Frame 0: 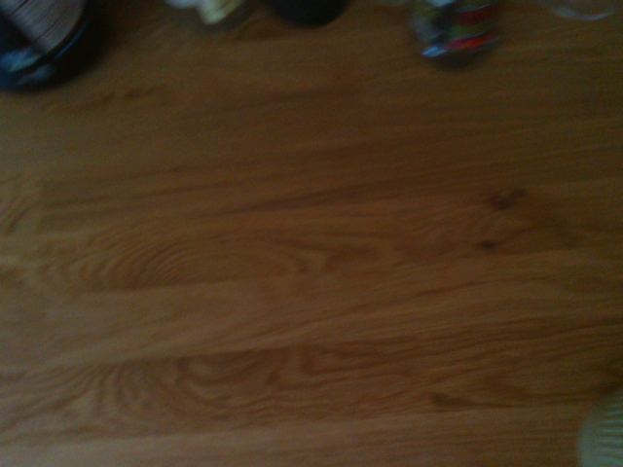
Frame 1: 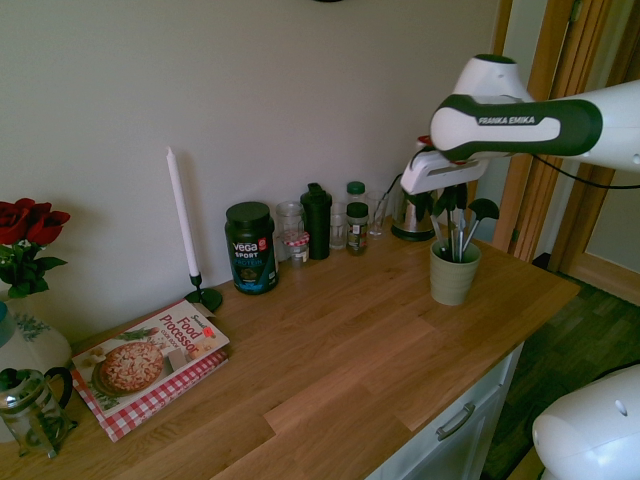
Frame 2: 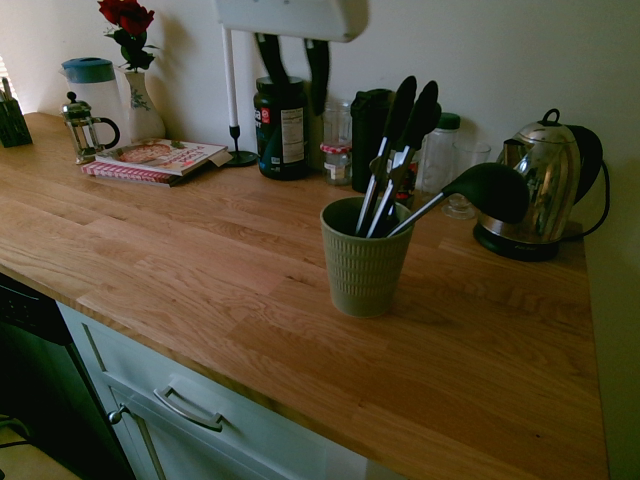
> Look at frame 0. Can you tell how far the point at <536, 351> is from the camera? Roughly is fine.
41 centimeters
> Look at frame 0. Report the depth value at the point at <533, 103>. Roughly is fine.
46 centimeters
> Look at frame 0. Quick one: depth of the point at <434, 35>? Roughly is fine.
45 centimeters
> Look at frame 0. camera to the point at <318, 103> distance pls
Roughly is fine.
47 centimeters
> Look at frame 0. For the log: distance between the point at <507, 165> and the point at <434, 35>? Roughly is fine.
11 centimeters
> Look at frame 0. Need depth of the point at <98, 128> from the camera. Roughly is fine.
46 centimeters
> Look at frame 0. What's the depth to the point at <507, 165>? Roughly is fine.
45 centimeters
